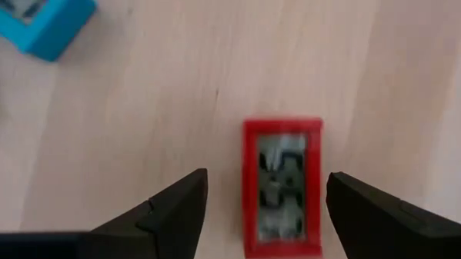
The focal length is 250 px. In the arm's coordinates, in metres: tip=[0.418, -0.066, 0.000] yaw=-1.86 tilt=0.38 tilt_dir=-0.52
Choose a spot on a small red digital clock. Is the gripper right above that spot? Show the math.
Small red digital clock: pixel (282, 184)
Where the gripper would land: (269, 178)
Error right in the image ≈ 0.006 m
Error up in the image ≈ -0.002 m
Image right, in the arm's axes = (cos(yaw), sin(yaw)) = (cos(-1.86), sin(-1.86)) = (-0.285, -0.958)
Image up, in the arm's axes = (-sin(yaw), cos(yaw)) = (0.958, -0.285)
Move = error right × image right + error up × image up = 0.006 × (-0.285, -0.958) + (-0.002) × (0.958, -0.285) = (-0.004, -0.005) m
Target = tip + move = (0.418, -0.066) + (-0.004, -0.005) = (0.414, -0.071) m
Distance to move = √((-0.004)² + (-0.005)²) = 0.006 m
Lined up (within 0.02 m)? 0.006 < 0.02, so yes
